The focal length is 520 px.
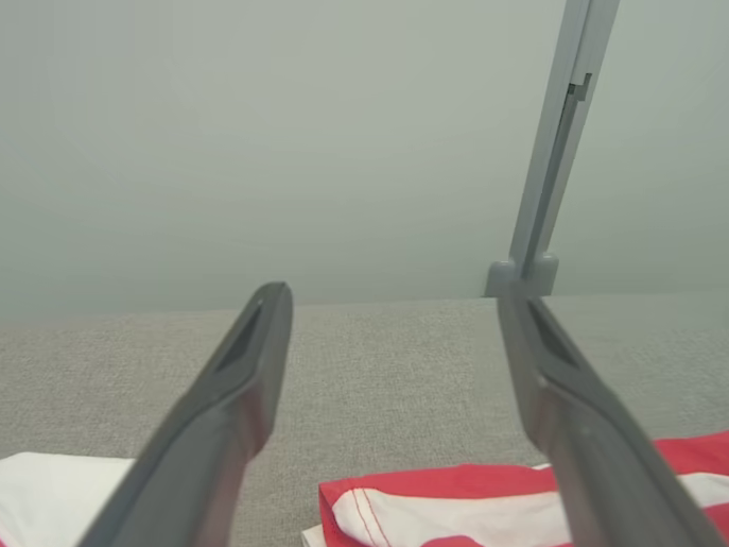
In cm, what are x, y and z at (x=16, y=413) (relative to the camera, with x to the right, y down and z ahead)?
(-20.6, 8.3, 33.1)

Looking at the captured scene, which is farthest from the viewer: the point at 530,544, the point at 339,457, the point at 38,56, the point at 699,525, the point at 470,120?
the point at 470,120

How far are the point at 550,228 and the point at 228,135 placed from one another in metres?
0.456

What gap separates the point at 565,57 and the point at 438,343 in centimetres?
41.3

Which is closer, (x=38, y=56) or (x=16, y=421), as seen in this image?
(x=16, y=421)

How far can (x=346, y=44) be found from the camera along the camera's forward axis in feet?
1.788

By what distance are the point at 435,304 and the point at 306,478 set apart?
0.195m

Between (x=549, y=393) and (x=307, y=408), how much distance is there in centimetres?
26.8

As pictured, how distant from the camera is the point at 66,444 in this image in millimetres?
310

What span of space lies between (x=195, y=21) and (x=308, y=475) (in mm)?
441

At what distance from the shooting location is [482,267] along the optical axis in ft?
2.465

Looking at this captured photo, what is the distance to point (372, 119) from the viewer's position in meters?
0.599

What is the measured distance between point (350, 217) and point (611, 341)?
14.36 inches

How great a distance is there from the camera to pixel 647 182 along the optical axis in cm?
70.8

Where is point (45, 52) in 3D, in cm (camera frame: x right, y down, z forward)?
(-31.0, -21.4, 50.7)

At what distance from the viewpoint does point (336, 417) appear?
0.326 metres

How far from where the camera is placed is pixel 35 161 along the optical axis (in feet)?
1.873

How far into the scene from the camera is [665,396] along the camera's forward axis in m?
0.344

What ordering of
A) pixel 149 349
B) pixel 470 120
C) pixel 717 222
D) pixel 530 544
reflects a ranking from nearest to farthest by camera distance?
pixel 530 544 → pixel 149 349 → pixel 470 120 → pixel 717 222

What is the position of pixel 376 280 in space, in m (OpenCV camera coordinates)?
(0.018, 0.011, 0.736)

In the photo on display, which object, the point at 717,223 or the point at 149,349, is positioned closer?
the point at 149,349

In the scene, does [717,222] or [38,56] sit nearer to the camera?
[38,56]

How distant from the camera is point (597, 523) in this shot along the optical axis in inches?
2.56
